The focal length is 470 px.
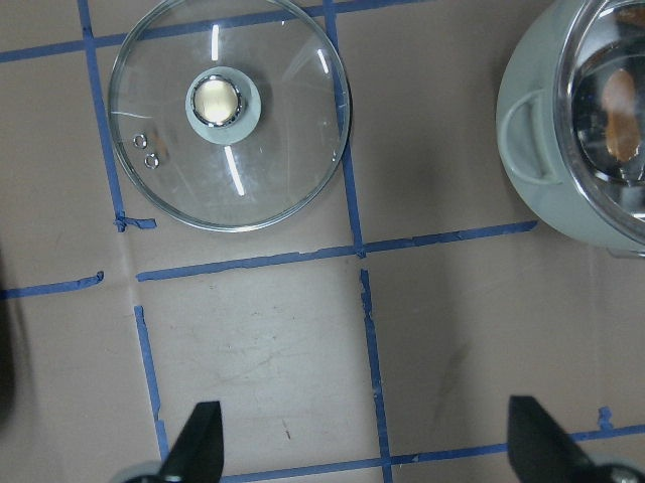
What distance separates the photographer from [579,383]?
1.634 feet

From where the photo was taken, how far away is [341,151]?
0.466 m

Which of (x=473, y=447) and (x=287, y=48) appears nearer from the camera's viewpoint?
(x=287, y=48)

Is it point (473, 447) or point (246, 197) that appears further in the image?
point (473, 447)

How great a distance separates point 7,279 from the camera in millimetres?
489

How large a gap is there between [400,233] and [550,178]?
0.533 feet

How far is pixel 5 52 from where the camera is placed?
0.460 m

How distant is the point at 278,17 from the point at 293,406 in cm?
40.0

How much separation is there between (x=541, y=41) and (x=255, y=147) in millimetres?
269

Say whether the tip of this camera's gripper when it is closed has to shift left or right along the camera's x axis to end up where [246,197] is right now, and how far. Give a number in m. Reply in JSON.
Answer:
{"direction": "left", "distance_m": 0.094}

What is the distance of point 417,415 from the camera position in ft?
1.655

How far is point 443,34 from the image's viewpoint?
454 mm

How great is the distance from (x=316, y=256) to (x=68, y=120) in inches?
11.26

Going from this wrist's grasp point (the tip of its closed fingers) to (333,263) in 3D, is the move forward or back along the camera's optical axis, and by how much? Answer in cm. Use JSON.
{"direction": "forward", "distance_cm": 32.4}

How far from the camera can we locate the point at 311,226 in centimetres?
48.0

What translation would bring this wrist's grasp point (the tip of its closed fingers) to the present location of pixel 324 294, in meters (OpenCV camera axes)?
(-0.015, -0.002, 0.328)

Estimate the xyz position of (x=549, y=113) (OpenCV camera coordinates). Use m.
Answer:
(0.162, -0.093, 0.338)

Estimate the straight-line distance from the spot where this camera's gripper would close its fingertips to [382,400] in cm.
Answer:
36.4

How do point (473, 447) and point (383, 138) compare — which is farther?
point (473, 447)

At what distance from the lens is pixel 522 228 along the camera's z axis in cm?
47.8

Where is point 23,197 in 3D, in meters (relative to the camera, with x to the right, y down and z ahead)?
(-0.312, -0.044, 0.479)

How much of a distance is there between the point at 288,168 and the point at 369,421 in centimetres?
28.4

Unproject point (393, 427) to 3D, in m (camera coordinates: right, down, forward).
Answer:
(0.072, 0.203, 0.506)

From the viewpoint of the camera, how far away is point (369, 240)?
0.481 meters

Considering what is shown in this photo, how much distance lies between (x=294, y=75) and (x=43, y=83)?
25.1 cm
